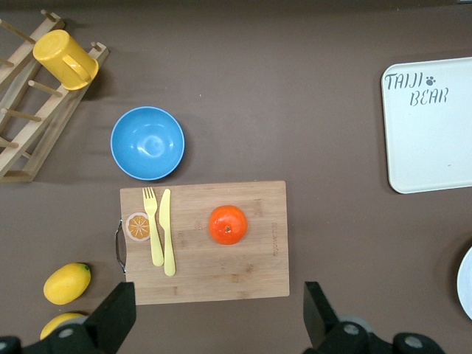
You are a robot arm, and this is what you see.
Operator: Check whether the width of the orange at (228,221) is under 4 inches.
(A) No
(B) Yes
Robot: (B)
Operator: How long would a straight line from the orange at (228,221) to the cutting board at (246,269) be?
(A) 1.3 inches
(B) 4.8 inches
(C) 2.5 inches
(D) 0.7 inches
Robot: (B)
